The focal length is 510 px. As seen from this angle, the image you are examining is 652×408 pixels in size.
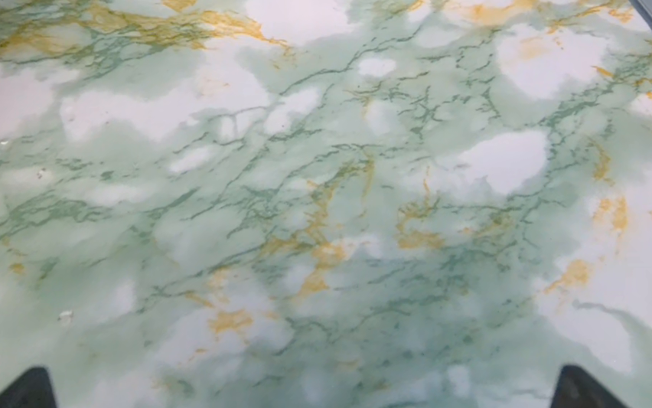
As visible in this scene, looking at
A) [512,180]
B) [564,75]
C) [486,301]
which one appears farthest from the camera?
[564,75]

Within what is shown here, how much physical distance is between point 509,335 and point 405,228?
45mm

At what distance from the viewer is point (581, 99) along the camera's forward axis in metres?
0.23

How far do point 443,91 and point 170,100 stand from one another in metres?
0.12

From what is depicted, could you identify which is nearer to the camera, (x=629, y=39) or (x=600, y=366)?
(x=600, y=366)

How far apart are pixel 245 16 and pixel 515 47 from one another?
0.13 m

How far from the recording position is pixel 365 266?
0.603 ft

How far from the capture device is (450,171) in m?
0.21

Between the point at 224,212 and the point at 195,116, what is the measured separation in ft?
0.14

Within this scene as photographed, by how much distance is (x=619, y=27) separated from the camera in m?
0.26

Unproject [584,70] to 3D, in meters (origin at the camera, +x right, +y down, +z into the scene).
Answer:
(0.119, -0.059, 0.240)

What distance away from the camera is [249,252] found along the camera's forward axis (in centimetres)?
18.1

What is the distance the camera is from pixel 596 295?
191 mm

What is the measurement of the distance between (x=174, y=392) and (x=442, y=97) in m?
0.15

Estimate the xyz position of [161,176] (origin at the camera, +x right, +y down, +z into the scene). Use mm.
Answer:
(-61, -10, 189)

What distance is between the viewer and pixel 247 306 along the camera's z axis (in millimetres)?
173

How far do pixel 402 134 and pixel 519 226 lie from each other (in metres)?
0.05

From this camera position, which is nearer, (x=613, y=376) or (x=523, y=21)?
(x=613, y=376)

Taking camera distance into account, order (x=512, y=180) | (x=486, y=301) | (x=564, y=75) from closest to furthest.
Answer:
(x=486, y=301) < (x=512, y=180) < (x=564, y=75)

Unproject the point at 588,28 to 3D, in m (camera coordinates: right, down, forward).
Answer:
(0.129, -0.082, 0.254)

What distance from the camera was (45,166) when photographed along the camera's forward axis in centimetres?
18.4

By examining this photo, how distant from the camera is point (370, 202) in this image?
0.642 feet
